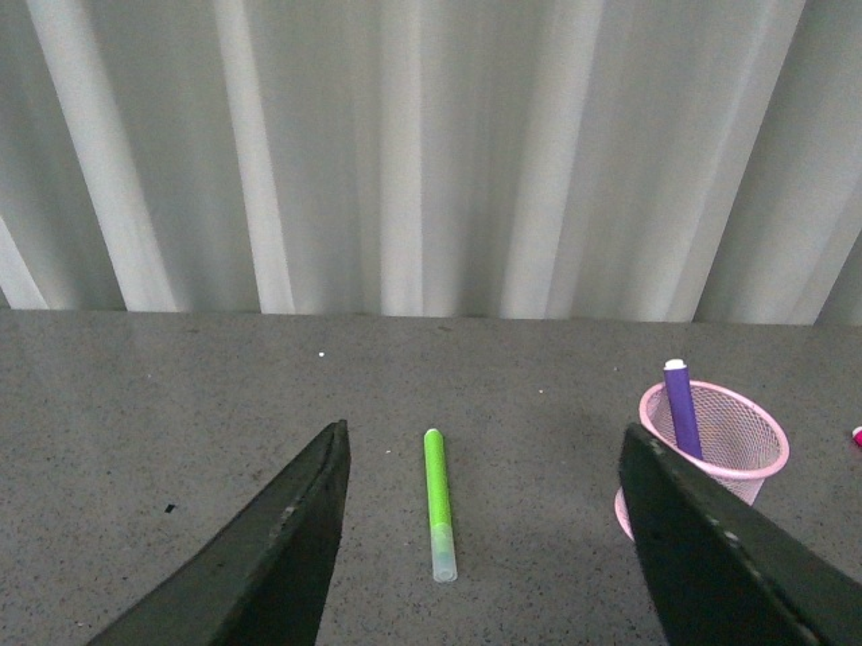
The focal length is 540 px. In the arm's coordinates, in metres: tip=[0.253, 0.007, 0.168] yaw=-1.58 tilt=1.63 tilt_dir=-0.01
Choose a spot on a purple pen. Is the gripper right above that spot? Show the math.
Purple pen: pixel (678, 386)
Where the gripper would land: below the picture
Gap right in the picture ≈ 0.167 m
Gap up in the picture ≈ 0.233 m
Picture right, in the arm's axes = (cos(yaw), sin(yaw)) = (cos(-1.58), sin(-1.58)) = (-0.009, -1.000)
Picture up, in the arm's axes = (-sin(yaw), cos(yaw)) = (1.000, -0.009)
Move = gap right · picture right + gap up · picture up = 0.167 · (-0.009, -1.000) + 0.233 · (1.000, -0.009) = (0.231, -0.169) m
Goal = tip + move = (0.253, 0.007) + (0.231, -0.169) = (0.484, -0.162) m
Distance to move = √(0.231² + (-0.169)²) = 0.286 m
Lined up (within 0.02 m)? 0.286 ≥ 0.02, so no
